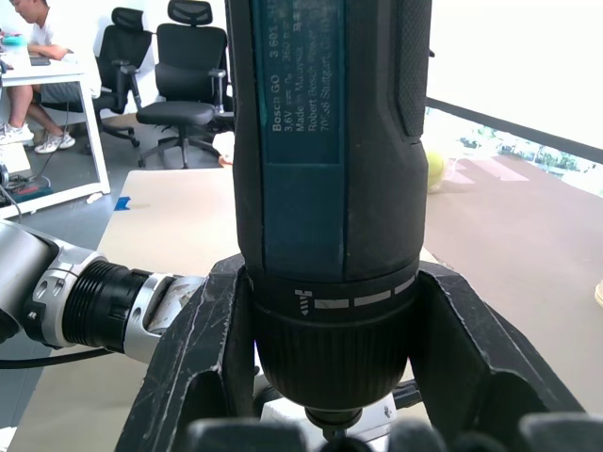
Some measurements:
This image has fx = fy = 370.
In terms of distance to the camera, between point [544, 188] and point [590, 277] the larger belongs to point [544, 188].
From the viewpoint of this photo, point [36, 410] is 0.257 m away.
In this image, the depth of point [386, 282] is roughly 0.070 m.
The camera sees point [315, 222] at a depth of 0.066 m.
By my estimate, point [24, 427] is 0.245 m from the camera.
From the viewpoint of this photo, point [360, 148] is 0.062 m away.
Going straight from point [544, 188] to point [315, 222] covers 0.736 m.
